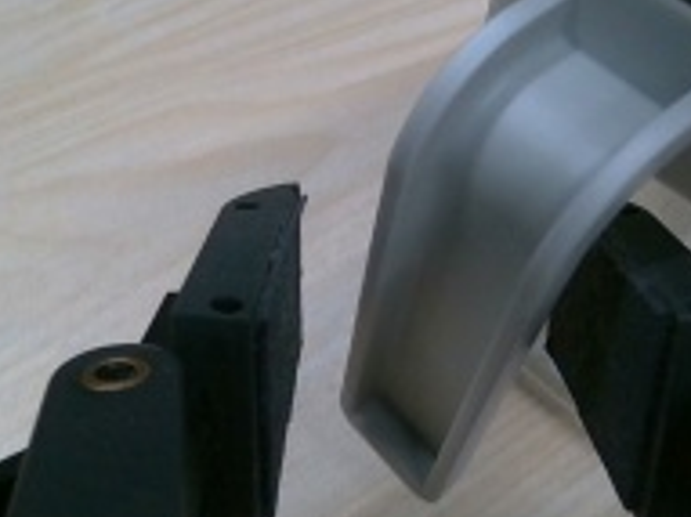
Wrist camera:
- 3D distance between the surface at (396, 88) and the surface at (533, 428): 9.7 centimetres
- estimated depth of the surface at (533, 428): 15.2 centimetres
- larger camera distance the surface at (56, 363) or the surface at (689, 377): the surface at (56, 363)
- depth at the surface at (558, 16): 8.3 centimetres
- the surface at (396, 88) camera distance: 20.5 centimetres
- distance camera to the surface at (551, 63): 8.5 centimetres
